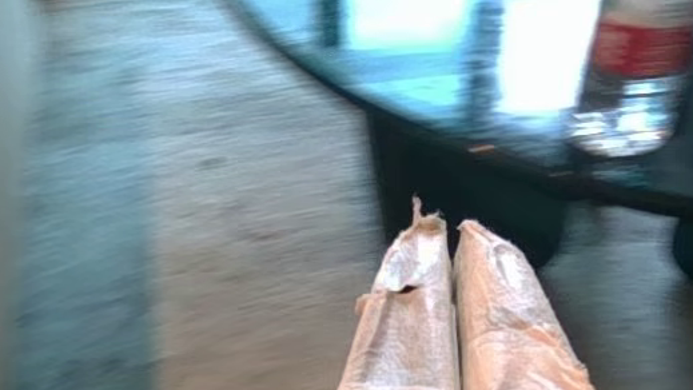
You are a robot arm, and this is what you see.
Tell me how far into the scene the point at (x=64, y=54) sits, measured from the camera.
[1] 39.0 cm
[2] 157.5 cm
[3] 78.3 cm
[2]
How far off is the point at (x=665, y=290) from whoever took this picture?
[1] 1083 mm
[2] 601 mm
[1]
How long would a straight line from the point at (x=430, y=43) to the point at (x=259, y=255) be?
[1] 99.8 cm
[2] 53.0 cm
[2]
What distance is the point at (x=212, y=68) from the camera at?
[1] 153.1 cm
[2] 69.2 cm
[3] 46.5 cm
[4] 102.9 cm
[1]
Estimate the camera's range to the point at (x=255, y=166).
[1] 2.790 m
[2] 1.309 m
[2]
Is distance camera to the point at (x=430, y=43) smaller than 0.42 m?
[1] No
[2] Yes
[1]
